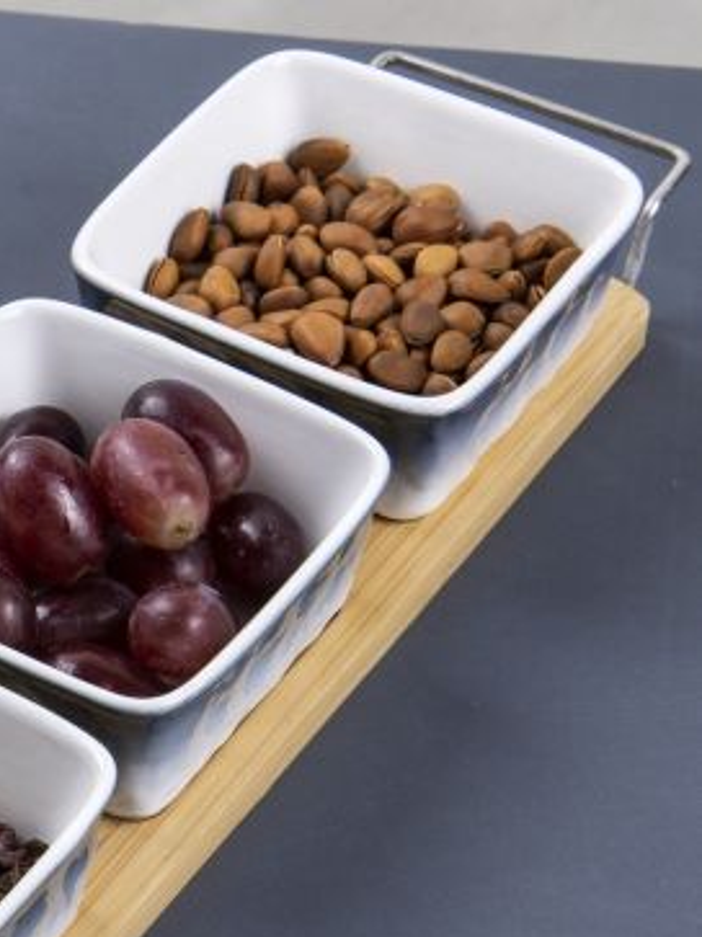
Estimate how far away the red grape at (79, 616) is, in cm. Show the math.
Edge pixels: (36, 606), (132, 606)
Real span ≈ 2.5 cm
Span in the image = 132 - 36 = 96 px
Focal length ≈ 4930 px
Distance from the camera = focal length · real span / span in the image = 4930 · 2.5 / 96 = 128.4 cm
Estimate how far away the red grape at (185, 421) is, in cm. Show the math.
Edge pixels: (137, 388), (243, 486)
Real span ≈ 3.8 cm
Span in the image = √((243 - 137)² + (486 - 388)²) = 144 px
Distance from the camera = focal length · real span / span in the image = 4930 · 3.8 / 144 = 130.1 cm
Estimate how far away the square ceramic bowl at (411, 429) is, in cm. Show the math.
Edge pixels: (189, 114), (552, 377)
Real span ≈ 12.6 cm
Span in the image = √((552 - 189)² + (377 - 114)²) = 448 px
Distance from the camera = focal length · real span / span in the image = 4930 · 12.6 / 448 = 138.7 cm
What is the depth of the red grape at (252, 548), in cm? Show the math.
Edge pixels: (217, 510), (291, 576)
Real span ≈ 2.6 cm
Span in the image = √((291 - 217)² + (576 - 510)²) = 99 px
Distance from the camera = focal length · real span / span in the image = 4930 · 2.6 / 99 = 129.5 cm
